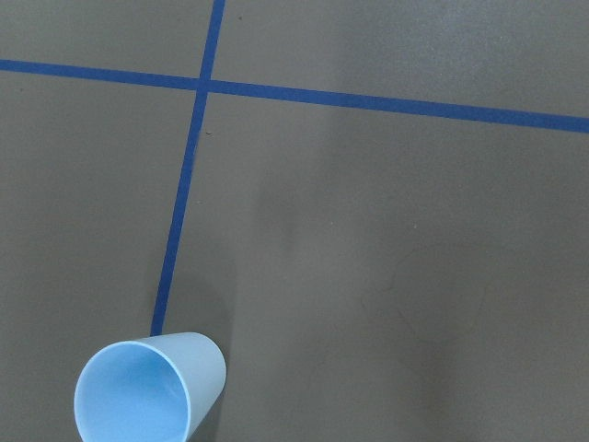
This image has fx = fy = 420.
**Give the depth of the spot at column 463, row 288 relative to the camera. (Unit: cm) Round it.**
29 centimeters

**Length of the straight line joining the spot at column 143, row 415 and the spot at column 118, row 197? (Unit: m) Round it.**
0.17 meters

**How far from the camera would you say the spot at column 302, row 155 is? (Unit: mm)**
322 millimeters

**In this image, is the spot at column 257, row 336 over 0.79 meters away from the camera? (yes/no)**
No

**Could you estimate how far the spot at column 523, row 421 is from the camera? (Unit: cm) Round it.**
28 centimeters

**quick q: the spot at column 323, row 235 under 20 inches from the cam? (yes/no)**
Yes

